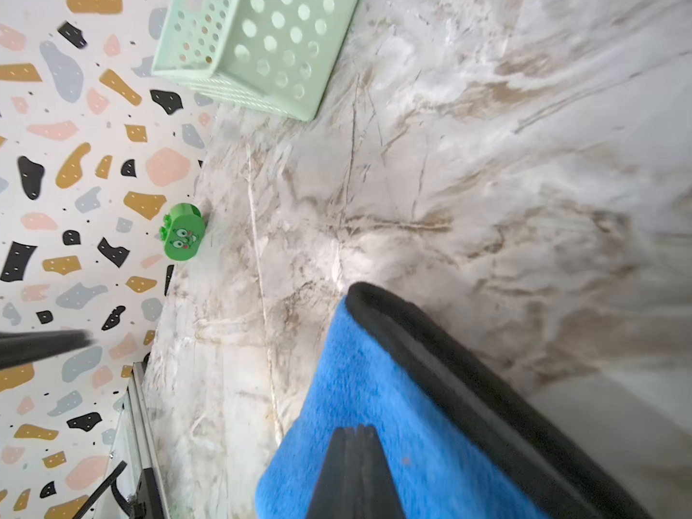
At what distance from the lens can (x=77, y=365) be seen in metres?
0.516

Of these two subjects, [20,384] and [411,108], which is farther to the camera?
[20,384]

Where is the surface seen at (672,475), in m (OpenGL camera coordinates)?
(0.089, -0.055, -0.086)

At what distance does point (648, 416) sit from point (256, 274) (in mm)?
261

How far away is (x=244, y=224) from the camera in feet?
1.074

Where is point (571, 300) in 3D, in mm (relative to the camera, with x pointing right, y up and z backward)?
(78, -13, -110)

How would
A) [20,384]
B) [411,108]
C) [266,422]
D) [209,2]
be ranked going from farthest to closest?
[20,384] > [209,2] > [266,422] > [411,108]

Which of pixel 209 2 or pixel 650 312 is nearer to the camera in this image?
pixel 650 312

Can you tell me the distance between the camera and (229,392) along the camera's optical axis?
0.286 metres

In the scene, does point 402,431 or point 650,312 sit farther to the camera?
point 402,431

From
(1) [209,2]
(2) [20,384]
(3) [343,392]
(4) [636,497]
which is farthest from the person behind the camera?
(2) [20,384]

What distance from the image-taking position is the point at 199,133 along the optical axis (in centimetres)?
53.1

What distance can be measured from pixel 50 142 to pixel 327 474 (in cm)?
56.2

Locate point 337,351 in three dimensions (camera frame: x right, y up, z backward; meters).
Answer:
(-0.004, -0.040, -0.151)

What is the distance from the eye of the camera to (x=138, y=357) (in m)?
0.564

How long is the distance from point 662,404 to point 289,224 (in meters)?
0.228

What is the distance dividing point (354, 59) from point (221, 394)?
0.929ft

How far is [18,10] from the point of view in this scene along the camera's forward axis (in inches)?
15.47

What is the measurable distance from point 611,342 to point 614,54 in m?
0.095

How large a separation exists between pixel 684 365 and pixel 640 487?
35 mm

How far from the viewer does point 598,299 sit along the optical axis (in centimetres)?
10.4

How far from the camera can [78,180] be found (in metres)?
0.462

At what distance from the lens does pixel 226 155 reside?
1.340ft
